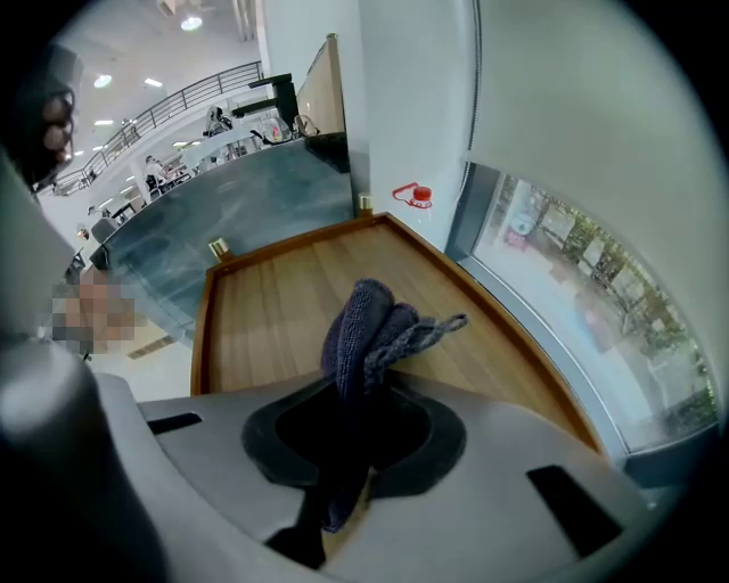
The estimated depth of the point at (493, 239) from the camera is 20.6 inches.
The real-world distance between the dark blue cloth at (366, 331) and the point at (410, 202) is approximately 11.0 inches.
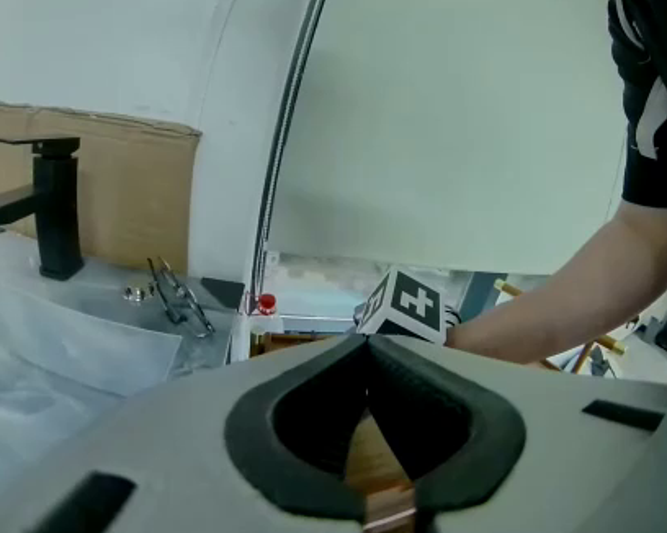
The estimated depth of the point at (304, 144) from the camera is 20.2 inches.
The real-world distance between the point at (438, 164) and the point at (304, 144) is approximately 14.5 inches.
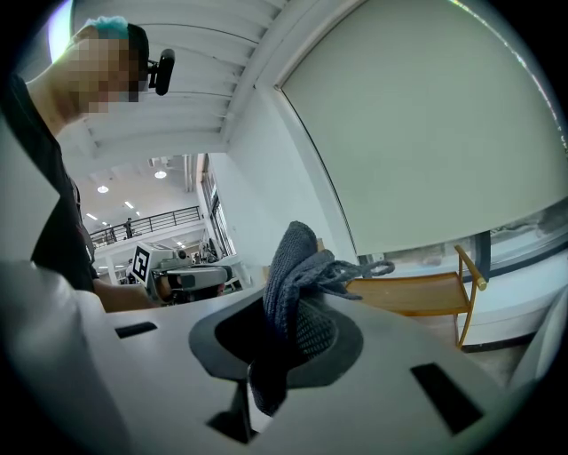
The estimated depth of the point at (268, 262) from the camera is 69.3 inches.
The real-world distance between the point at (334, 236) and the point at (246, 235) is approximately 62.9 inches.
